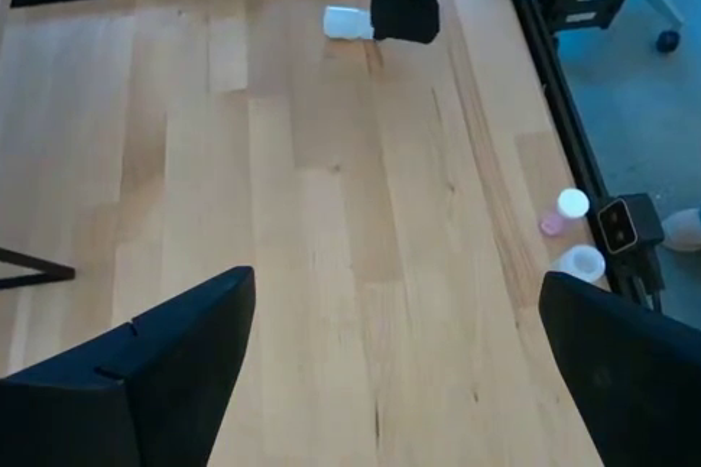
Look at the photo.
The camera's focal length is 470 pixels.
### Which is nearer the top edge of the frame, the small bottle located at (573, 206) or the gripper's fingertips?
The small bottle located at (573, 206).

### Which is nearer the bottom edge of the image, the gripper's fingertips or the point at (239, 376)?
The point at (239, 376).

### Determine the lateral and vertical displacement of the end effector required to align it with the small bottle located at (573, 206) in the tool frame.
18 centimetres to the right, 8 centimetres down.

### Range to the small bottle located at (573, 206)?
About 40 centimetres.

